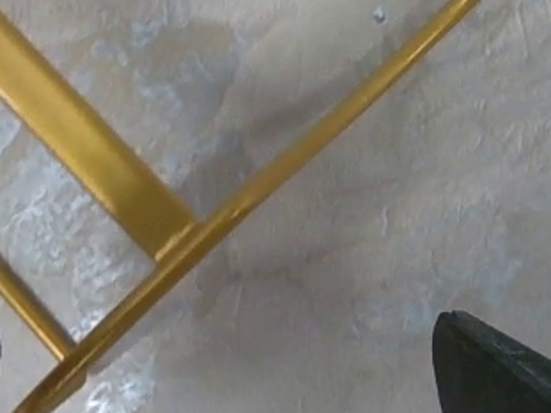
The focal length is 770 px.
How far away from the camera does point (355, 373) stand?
0.188 m

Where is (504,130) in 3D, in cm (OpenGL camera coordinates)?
(5.3, 1.7, -18.3)

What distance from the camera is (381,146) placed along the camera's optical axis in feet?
0.611

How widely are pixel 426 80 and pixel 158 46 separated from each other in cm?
6.5

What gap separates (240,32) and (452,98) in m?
0.053

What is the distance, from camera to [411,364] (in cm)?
18.7

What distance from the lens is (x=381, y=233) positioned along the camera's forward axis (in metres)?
0.187

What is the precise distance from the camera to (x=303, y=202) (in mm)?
188

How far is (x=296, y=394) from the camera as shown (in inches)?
7.48

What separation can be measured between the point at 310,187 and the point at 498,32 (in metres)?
0.056

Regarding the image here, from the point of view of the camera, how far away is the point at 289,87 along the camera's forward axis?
188mm

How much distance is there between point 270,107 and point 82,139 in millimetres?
57

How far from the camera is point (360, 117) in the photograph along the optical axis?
18.6cm

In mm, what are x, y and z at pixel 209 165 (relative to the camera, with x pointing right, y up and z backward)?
(-16, 10, -190)

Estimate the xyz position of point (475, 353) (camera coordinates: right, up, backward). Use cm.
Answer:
(3.3, -2.4, -12.8)

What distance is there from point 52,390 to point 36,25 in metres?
0.094

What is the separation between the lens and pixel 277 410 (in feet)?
0.625

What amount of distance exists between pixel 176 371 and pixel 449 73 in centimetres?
9.8
